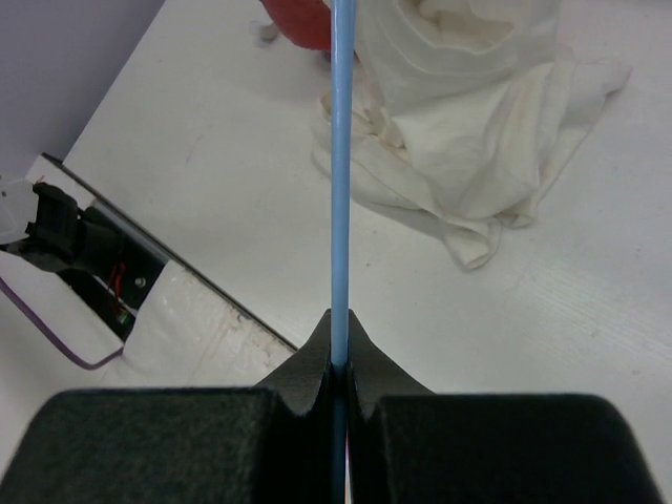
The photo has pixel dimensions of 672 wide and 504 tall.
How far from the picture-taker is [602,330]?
1.116 ft

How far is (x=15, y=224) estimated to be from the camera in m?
0.423

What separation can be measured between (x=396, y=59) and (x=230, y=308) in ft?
1.068

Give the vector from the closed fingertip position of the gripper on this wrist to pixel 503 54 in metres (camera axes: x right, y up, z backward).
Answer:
(0.108, 0.155, -0.124)

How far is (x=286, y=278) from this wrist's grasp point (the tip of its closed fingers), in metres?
0.324

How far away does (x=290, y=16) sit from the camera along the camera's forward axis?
39.6cm

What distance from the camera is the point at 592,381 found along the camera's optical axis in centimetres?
33.3

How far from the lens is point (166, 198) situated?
57.6 cm

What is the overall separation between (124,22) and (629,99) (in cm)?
77.2

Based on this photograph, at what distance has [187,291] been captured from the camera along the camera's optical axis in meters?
0.510

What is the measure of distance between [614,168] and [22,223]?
0.588 metres

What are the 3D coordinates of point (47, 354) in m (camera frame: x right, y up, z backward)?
(-0.422, -0.136, -0.580)

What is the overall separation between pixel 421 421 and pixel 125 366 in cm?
58.0

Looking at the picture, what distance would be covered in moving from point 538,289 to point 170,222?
0.460m

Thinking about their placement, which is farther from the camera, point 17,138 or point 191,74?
point 17,138

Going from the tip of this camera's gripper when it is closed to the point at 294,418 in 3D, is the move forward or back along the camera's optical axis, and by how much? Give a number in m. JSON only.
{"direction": "back", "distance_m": 0.108}

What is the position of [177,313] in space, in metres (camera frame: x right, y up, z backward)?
(-0.205, -0.068, -0.506)

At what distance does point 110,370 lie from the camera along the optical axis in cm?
52.9

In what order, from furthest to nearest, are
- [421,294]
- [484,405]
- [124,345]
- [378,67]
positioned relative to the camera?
[124,345] > [421,294] > [378,67] > [484,405]

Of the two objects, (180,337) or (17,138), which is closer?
(180,337)

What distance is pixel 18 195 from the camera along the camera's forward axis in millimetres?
431

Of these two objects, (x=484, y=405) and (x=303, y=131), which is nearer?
(x=484, y=405)

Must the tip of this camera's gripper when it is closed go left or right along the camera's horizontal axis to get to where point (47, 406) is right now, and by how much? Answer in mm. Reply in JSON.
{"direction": "left", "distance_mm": 24}

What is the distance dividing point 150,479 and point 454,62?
295 mm

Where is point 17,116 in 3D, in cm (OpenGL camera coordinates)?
(-52.8, 23.0, -65.8)

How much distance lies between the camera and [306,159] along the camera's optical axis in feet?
1.642

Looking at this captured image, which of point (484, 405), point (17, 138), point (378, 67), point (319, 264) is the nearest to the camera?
point (484, 405)
